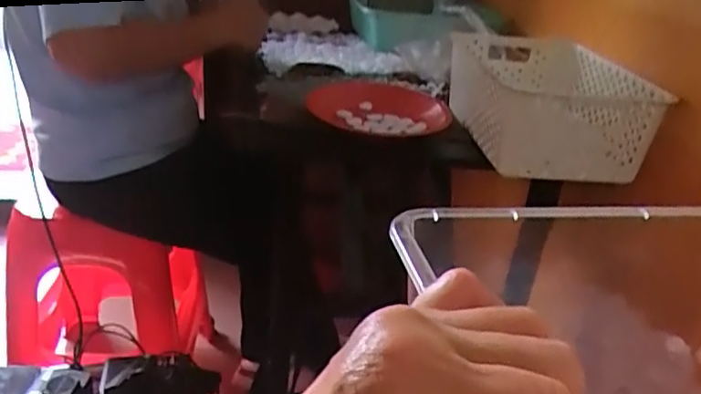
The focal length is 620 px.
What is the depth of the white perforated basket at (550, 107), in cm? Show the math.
Edges: (450, 83), (678, 99)
Real size ≈ 32.8 cm
Size in pixels = √((678 - 450)² + (99 - 83)²) = 229 px
Depth = focal length × real size / size in pixels = 620 × 32.8 / 229 = 88.8 cm
